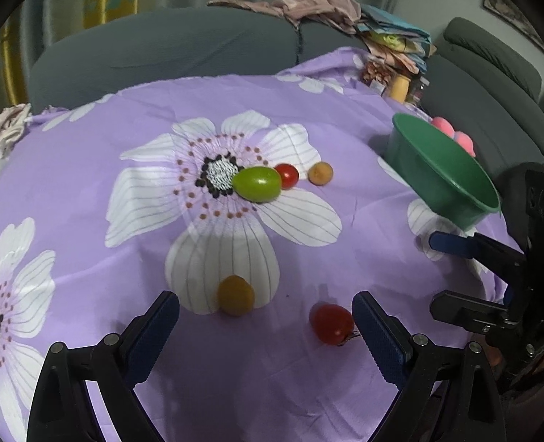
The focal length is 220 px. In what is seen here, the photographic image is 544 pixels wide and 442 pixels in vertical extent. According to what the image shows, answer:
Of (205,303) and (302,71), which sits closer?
(205,303)

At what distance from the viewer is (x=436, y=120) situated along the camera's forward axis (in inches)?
19.54

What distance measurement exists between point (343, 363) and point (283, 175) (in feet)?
0.577

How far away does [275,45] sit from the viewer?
48.0cm

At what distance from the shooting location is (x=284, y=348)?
132mm

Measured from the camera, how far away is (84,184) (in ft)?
0.606

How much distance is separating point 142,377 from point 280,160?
0.232 m

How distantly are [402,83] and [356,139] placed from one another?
0.641 m

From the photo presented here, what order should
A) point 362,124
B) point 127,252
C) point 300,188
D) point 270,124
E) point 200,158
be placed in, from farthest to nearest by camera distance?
point 362,124
point 270,124
point 300,188
point 200,158
point 127,252

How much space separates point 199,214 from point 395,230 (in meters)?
0.192

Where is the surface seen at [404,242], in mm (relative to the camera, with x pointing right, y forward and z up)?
(137, 201, -21)

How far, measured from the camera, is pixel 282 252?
0.184 meters

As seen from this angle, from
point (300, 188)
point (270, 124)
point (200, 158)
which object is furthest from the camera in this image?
point (270, 124)

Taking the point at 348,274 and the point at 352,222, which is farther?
the point at 352,222

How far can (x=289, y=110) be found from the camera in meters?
0.349

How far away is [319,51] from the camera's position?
1.717ft

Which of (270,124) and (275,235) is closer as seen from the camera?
(275,235)

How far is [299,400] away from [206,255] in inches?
4.85

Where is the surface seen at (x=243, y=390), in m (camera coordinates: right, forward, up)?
(-0.017, 0.106, -0.103)

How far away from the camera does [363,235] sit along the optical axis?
0.208m

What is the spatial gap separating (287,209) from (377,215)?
3.71 inches

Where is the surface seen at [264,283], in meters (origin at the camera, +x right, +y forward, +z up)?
(-0.005, 0.164, -0.048)

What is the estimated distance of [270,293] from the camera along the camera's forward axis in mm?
160
